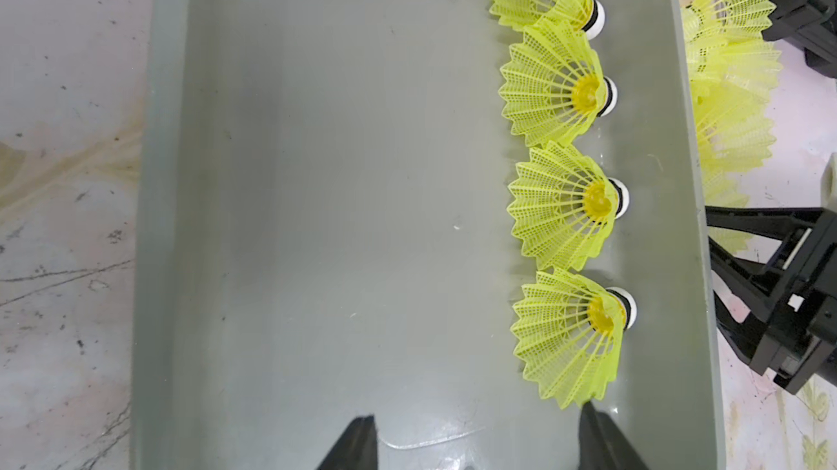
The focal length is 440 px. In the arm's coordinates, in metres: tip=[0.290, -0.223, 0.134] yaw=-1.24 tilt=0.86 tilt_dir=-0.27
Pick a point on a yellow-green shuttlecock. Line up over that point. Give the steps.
Yellow-green shuttlecock: at (577, 316)
Where the gripper would land: (337, 367)
Error right in the image ≈ 0.136 m
Error up in the image ≈ 0.016 m
Image right, in the arm's axes = (cos(yaw), sin(yaw)) = (cos(-1.24), sin(-1.24)) = (0.325, -0.946)
Image up, in the arm's axes = (-sin(yaw), cos(yaw)) = (0.946, 0.325)
Move = error right · image right + error up · image up = 0.136 · (0.325, -0.946) + 0.016 · (0.946, 0.325) = (0.059, -0.123) m
Goal = tip + move = (0.290, -0.223) + (0.059, -0.123) = (0.349, -0.346) m
Length of the move = √(0.059² + (-0.123)²) = 0.136 m
Lined up already (within 0.02 m)? 0.136 ≥ 0.02, so no
